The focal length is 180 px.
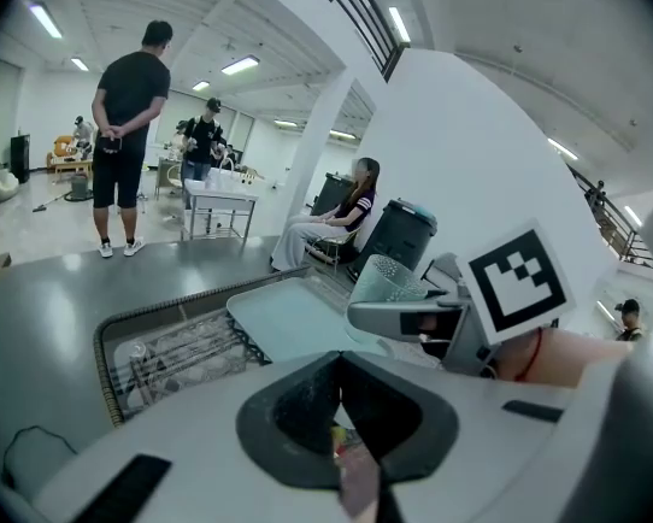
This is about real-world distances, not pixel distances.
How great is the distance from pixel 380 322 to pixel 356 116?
4.90 meters

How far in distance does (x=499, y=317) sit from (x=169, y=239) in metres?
2.66

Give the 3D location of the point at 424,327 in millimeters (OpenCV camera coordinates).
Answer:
(79, 53, 130)

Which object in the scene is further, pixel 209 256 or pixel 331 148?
pixel 331 148

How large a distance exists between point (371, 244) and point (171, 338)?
186.8 cm

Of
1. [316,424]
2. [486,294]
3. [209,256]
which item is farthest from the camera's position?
[209,256]

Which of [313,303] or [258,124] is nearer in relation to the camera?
[313,303]

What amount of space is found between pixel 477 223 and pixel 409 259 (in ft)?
3.83

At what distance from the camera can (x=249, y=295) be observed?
38.9 cm

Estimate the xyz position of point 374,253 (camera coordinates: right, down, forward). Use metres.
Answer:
(0.510, -0.085, 1.908)

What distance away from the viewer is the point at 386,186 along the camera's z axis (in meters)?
2.44

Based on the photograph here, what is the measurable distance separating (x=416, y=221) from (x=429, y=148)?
133.7 cm

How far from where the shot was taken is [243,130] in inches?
210.09

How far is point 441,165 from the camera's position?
6.538 feet

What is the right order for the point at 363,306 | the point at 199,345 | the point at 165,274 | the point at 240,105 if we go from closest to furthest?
the point at 363,306 → the point at 199,345 → the point at 165,274 → the point at 240,105

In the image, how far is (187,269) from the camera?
1.26m

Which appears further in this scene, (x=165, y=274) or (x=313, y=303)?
(x=165, y=274)

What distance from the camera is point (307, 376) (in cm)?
7.5

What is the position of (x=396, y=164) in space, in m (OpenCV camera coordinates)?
(0.994, -1.392, 2.318)

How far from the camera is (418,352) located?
434mm

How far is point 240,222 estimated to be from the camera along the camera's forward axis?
258.3 centimetres

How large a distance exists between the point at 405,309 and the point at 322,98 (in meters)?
2.66

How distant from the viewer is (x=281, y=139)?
5.90 m
